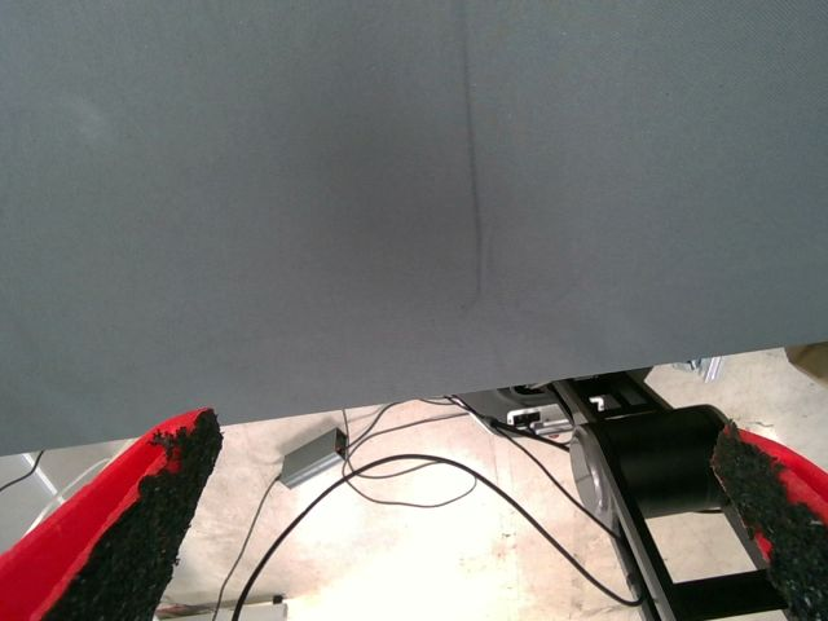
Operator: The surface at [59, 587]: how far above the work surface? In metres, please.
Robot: Its height is 0.213 m.
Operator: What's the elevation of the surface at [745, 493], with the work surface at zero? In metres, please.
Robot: Its height is 0.197 m.
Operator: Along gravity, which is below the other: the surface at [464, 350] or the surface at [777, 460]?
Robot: The surface at [464, 350] is lower.
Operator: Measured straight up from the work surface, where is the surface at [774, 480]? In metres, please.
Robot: Its height is 0.200 m.
